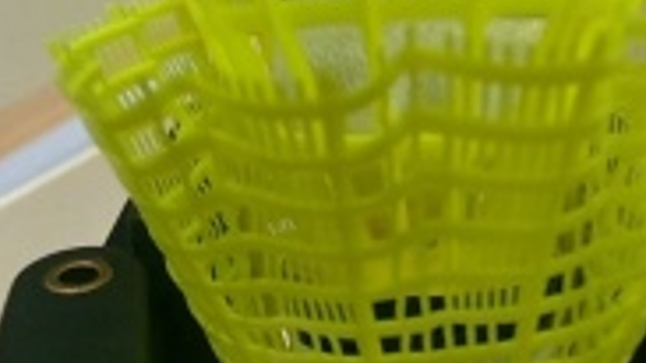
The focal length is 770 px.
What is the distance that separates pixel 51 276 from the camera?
0.260ft

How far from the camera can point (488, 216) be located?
0.059 m

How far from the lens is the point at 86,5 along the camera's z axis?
15.4 cm

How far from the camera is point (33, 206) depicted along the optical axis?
179 mm

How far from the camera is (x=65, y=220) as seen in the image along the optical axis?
0.187 meters

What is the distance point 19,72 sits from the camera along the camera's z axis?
0.157 m

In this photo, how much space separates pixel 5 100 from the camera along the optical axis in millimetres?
160

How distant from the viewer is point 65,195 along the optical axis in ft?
0.598
